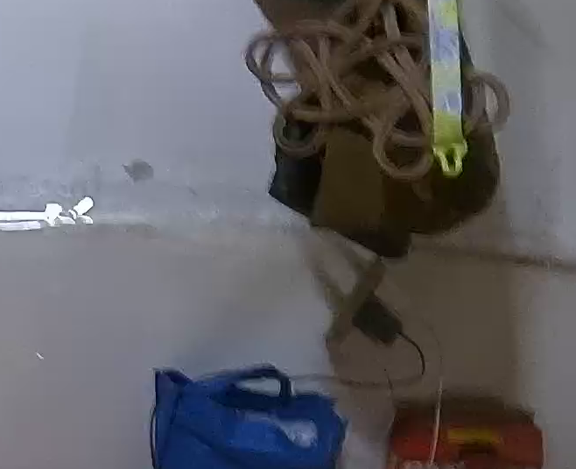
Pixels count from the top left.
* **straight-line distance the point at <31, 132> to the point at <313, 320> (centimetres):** 48.8
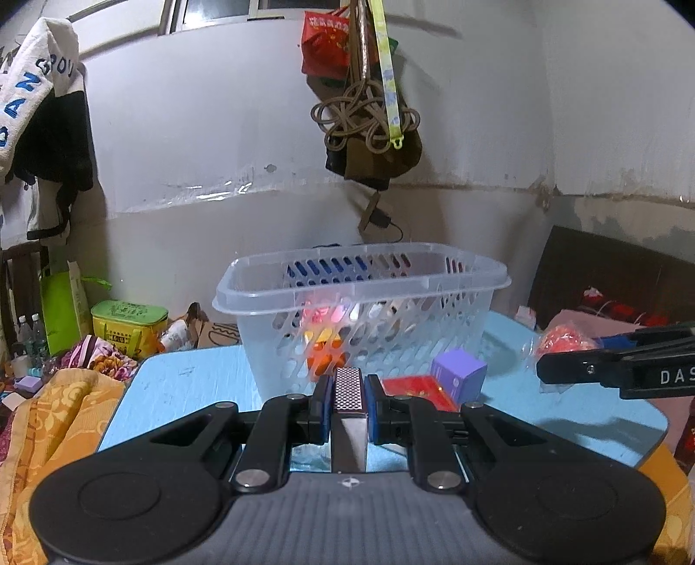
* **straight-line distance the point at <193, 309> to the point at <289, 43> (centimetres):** 99.2
